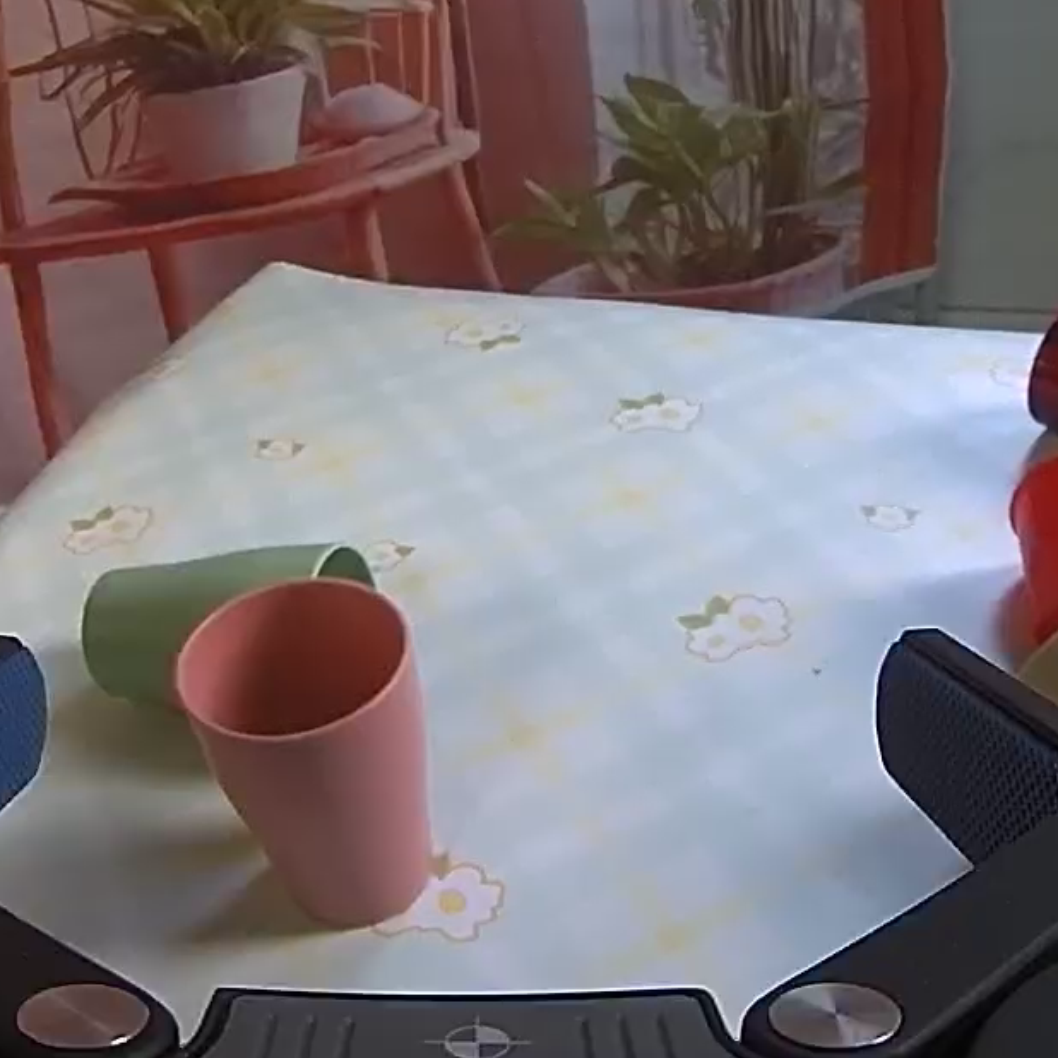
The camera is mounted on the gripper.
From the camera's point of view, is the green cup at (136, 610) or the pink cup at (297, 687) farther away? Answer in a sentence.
It's the green cup.
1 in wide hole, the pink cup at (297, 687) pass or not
no
